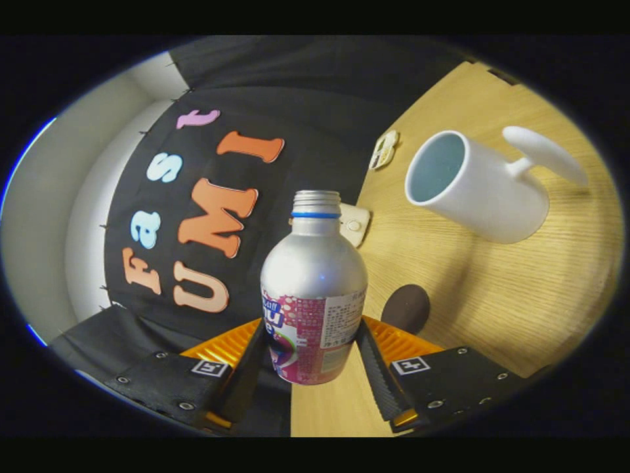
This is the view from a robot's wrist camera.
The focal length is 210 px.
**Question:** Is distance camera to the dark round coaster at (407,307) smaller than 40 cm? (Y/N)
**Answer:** Y

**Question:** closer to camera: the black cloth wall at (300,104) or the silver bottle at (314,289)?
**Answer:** The silver bottle

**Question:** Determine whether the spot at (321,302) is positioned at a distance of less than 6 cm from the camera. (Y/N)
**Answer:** N

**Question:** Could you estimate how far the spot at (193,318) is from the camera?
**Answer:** 94.2 cm

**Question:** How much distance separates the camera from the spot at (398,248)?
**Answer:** 32.7 cm

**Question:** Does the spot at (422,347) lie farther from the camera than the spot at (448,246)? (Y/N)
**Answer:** N

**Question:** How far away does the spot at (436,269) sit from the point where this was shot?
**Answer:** 21.4 cm

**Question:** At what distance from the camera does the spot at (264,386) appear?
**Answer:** 83.2 cm

